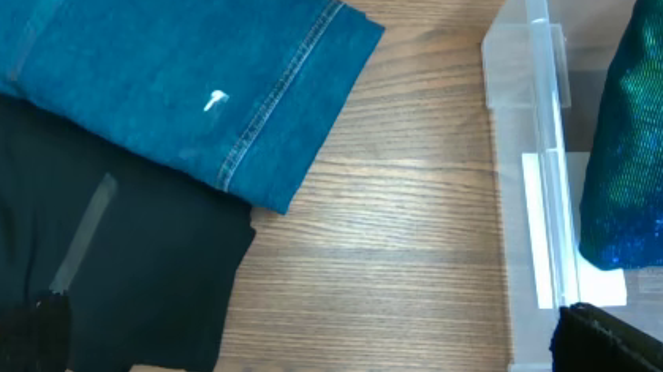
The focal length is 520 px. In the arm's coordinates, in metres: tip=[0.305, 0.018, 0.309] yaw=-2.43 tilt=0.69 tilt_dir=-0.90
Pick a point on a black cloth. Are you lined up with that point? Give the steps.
Black cloth: at (21, 167)
Where the gripper would land, going straight down: (299, 276)
Offset right in the image ≈ -0.206 m
Offset up in the image ≈ 0.076 m
Image right, in the arm's axes = (cos(yaw), sin(yaw)) = (cos(-2.43), sin(-2.43)) = (-0.757, -0.653)
Image up, in the arm's axes = (-sin(yaw), cos(yaw)) = (0.653, -0.757)
Move = offset right × image right + offset up × image up = -0.206 × (-0.757, -0.653) + 0.076 × (0.653, -0.757) = (0.206, 0.077) m
Goal = tip + move = (0.305, 0.018) + (0.206, 0.077) = (0.511, 0.095) m
Length of the move = √(0.206² + 0.077²) = 0.220 m
Lined up (within 0.02 m)? 0.220 ≥ 0.02, so no
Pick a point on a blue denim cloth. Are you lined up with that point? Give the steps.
Blue denim cloth: at (127, 26)
Where the gripper would land, going straight down: (299, 276)
Offset right in the image ≈ -0.133 m
Offset up in the image ≈ 0.182 m
Image right, in the arm's axes = (cos(yaw), sin(yaw)) = (cos(-2.43), sin(-2.43)) = (-0.757, -0.653)
Image up, in the arm's axes = (-sin(yaw), cos(yaw)) = (0.653, -0.757)
Move = offset right × image right + offset up × image up = -0.133 × (-0.757, -0.653) + 0.182 × (0.653, -0.757) = (0.220, -0.051) m
Goal = tip + move = (0.305, 0.018) + (0.220, -0.051) = (0.525, -0.033) m
Length of the move = √(0.220² + (-0.051)²) = 0.226 m
Lined up (within 0.02 m)? 0.226 ≥ 0.02, so no
